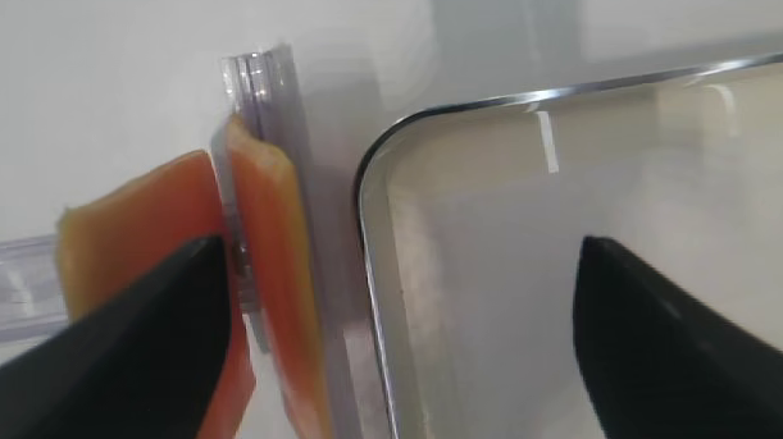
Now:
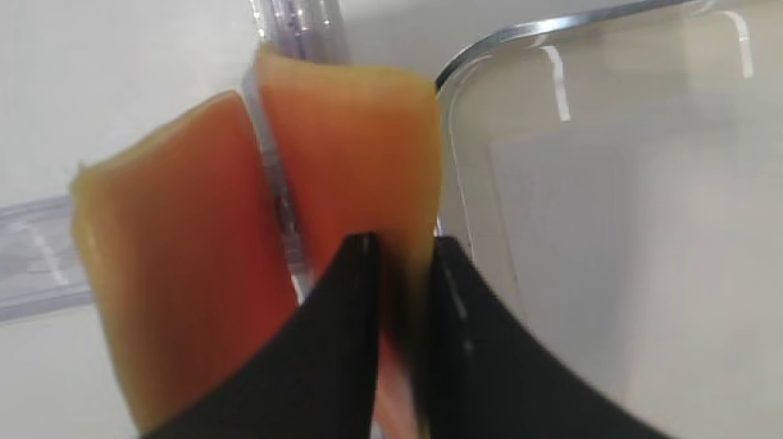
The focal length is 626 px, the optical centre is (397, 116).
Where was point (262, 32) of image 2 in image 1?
[232, 101]
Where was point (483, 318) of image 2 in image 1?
on the gripper
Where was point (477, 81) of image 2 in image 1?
[411, 150]
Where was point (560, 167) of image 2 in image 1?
[481, 227]
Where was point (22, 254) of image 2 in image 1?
[6, 285]
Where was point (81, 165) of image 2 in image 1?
[66, 207]
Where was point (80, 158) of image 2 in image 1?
[66, 202]
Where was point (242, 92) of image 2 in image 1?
[210, 151]
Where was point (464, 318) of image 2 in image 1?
on the gripper
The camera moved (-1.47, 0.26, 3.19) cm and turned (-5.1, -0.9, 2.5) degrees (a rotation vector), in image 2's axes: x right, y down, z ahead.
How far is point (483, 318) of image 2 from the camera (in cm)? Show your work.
Same point in image 1: it moves with the camera, so can't triangulate
Estimated depth ≈ 8.6 cm
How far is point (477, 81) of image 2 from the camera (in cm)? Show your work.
Same point in image 1: (411, 150)
Lens distortion: small
Without the rotation = (411, 150) rotated by (5.1, 0.9, -2.5) degrees = (421, 93)
Shift in x = 421 - 477 = -56 px
Pixels from centre = 421 - 397 = 24 px
Depth = (focal length · move right - pixels from centre · move ahead) / shift = (626 · (-1.47) - 24 · 3.19) / (-56) = (-920.22 - 76.56) / (-56) = -996.78 / (-56) = 17.8 cm
